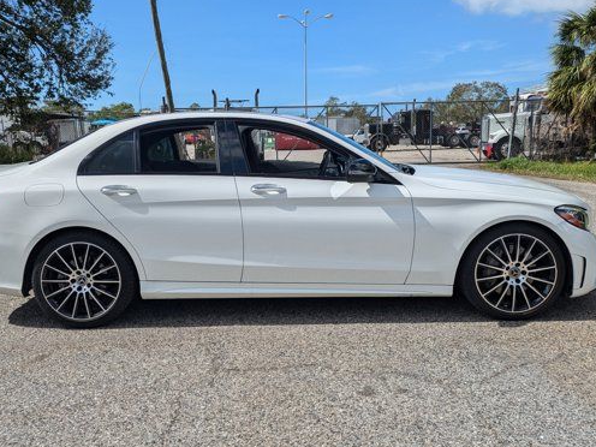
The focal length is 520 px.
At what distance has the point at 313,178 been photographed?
400 cm

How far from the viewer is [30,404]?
294cm

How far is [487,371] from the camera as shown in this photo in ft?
10.7

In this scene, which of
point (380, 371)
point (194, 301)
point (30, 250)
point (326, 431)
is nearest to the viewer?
point (326, 431)

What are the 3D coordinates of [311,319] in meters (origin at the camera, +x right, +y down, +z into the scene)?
(0.11, 0.75, 4.16)

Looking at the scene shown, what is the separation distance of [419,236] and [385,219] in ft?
0.94

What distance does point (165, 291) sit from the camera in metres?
3.98

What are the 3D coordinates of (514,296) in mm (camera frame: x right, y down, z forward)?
(1631, 544, 4028)

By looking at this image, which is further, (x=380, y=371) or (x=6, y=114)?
(x=6, y=114)

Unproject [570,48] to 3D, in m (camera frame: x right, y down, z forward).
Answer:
(8.20, -5.28, 15.90)

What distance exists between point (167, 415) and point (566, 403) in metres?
2.17

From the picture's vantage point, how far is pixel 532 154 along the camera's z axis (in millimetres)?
17793

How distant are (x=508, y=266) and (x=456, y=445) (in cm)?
182

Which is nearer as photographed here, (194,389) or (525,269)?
(194,389)

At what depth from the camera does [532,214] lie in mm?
3948

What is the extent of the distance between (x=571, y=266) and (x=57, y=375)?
12.1 feet

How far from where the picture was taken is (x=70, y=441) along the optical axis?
2.59m

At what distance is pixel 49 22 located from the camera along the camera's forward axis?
14397 mm

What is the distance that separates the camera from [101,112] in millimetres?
17737

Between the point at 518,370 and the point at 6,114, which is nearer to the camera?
the point at 518,370

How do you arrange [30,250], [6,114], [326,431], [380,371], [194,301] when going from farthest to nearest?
[6,114], [194,301], [30,250], [380,371], [326,431]

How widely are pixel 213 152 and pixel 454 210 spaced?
192 centimetres

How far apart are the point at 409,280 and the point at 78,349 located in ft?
8.03
